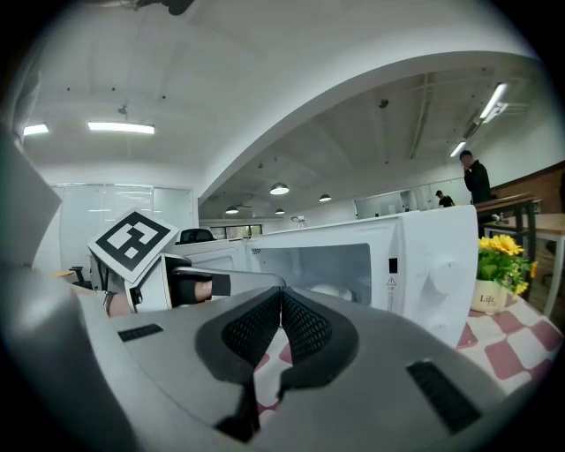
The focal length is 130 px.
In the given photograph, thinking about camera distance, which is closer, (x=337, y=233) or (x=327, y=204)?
(x=337, y=233)

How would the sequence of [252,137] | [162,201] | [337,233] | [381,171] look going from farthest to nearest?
[381,171], [162,201], [252,137], [337,233]

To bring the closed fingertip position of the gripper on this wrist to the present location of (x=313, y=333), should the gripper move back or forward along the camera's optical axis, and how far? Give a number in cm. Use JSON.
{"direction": "back", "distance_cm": 4.2}

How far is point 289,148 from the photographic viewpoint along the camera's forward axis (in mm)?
3082

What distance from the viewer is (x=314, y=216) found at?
586.3 centimetres

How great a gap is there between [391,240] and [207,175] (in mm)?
3149

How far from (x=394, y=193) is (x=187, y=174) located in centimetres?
647.1

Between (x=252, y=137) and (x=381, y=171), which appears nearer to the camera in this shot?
(x=252, y=137)

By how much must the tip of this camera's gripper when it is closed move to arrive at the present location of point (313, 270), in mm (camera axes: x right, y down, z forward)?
(130, 134, 409)

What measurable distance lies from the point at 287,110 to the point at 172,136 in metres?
2.752

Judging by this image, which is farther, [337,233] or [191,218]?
[191,218]

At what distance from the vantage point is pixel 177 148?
2.417 m

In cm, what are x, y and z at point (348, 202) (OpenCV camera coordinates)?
(261.3, -88.3, 502.0)

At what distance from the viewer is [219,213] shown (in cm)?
488.8

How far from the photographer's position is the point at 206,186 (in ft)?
8.466

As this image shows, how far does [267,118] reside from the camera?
128.9cm

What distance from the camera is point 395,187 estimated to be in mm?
3651

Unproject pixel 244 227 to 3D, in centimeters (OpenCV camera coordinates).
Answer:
(-178.5, 13.3, 602.0)

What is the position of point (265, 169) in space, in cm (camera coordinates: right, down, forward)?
(-53.6, -160.8, 373.5)

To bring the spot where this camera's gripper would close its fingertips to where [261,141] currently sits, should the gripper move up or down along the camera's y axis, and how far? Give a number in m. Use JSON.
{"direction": "up", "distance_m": 1.066}

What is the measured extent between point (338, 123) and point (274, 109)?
190.6cm

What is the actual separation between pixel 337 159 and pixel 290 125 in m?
3.040

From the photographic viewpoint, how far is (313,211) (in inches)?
231.36

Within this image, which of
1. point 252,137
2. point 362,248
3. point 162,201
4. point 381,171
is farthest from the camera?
point 381,171

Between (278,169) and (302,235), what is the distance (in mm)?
3991

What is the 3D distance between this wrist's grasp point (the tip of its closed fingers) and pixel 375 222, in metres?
0.160

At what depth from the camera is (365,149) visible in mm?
3123
